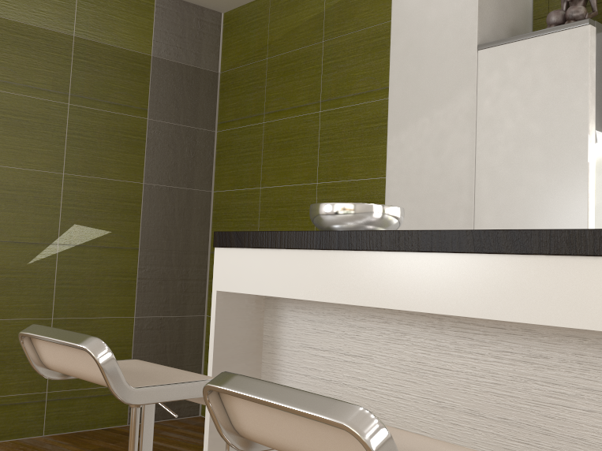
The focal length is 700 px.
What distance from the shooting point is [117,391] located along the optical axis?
157 cm

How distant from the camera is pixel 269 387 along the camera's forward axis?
108 cm

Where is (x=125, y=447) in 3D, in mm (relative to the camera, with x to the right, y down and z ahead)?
(-956, 1205, 3844)

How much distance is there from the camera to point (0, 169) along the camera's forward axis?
151 inches

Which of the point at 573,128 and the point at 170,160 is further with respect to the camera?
the point at 170,160

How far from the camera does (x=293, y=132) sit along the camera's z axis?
4.17 metres

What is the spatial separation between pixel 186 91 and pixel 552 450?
141 inches

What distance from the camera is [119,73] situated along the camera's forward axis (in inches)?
170

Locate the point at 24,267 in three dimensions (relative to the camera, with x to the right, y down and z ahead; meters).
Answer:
(-1.55, 0.24, 3.92)

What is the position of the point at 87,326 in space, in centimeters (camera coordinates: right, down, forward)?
(-127, 60, 417)

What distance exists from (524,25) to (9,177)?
2865 millimetres

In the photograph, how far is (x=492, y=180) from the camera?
3.11 m

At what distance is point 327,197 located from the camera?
12.8 feet

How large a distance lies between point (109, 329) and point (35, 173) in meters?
1.03

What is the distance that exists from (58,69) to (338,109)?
5.44ft

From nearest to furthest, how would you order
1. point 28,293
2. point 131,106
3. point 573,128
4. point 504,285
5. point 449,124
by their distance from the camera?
point 504,285 < point 573,128 < point 449,124 < point 28,293 < point 131,106

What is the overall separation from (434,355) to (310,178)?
2248 mm

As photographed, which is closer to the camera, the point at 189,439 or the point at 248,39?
the point at 189,439

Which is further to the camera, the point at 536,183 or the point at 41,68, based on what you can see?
the point at 41,68

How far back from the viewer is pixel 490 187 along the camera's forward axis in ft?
10.2

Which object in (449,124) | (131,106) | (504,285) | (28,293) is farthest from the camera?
(131,106)

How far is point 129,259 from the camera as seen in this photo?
4.35 m

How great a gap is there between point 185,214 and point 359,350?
2.73 m
